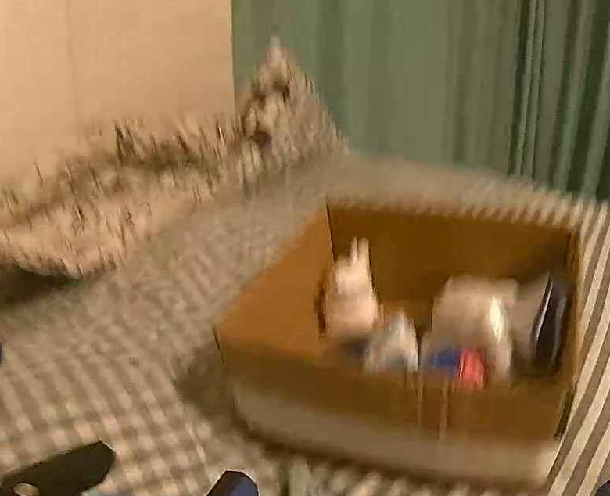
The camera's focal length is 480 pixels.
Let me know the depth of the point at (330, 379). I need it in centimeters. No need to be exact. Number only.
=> 25
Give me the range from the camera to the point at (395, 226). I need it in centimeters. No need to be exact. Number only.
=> 39
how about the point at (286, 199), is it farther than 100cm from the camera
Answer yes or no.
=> No
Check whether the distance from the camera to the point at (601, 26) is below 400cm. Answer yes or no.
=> Yes
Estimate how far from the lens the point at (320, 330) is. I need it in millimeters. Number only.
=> 418
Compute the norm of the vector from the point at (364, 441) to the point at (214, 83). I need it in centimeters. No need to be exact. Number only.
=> 77
